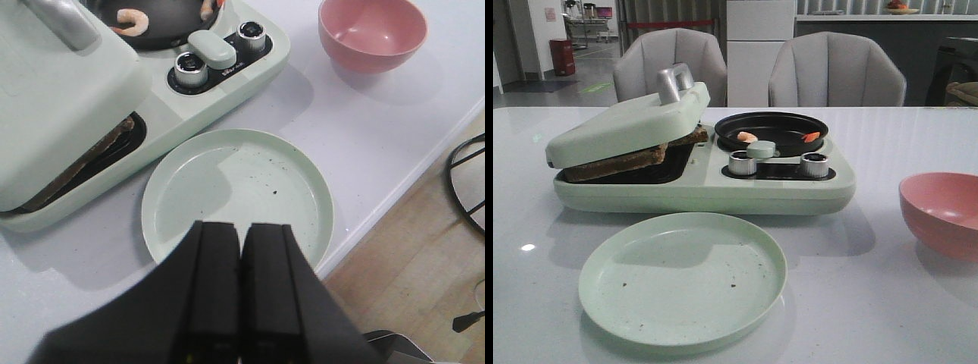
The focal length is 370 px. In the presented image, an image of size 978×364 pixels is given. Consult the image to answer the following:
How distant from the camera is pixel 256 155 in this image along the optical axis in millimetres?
409

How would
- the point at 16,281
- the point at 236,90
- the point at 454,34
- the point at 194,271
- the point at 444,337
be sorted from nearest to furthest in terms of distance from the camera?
the point at 194,271 < the point at 16,281 < the point at 236,90 < the point at 454,34 < the point at 444,337

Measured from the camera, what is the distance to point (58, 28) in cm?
28.3

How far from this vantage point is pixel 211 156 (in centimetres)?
40.4

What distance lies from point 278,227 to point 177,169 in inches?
11.46

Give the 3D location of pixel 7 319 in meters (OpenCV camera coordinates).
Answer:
(-0.197, 0.129, 0.313)

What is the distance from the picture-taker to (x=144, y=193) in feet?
1.168

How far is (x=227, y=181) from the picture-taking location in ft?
1.277

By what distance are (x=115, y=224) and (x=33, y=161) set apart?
111mm

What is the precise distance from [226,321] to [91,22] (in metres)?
0.286

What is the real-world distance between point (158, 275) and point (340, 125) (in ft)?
1.288

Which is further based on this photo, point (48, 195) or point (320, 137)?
point (320, 137)

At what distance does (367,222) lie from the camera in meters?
0.378

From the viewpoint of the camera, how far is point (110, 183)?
34.2 cm

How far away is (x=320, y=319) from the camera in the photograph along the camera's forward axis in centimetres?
7.3

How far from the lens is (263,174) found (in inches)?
15.61

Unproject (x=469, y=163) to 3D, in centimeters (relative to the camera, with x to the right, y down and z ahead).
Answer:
(83.5, -0.6, 138.4)

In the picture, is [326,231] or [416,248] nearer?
[326,231]

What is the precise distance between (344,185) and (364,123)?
9.3 centimetres

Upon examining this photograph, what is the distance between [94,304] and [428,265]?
1.103 meters

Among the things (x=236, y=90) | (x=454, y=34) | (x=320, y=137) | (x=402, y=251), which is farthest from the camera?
(x=402, y=251)

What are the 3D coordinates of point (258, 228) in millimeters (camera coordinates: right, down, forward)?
(5, 19, 109)

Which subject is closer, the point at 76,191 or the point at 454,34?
the point at 76,191
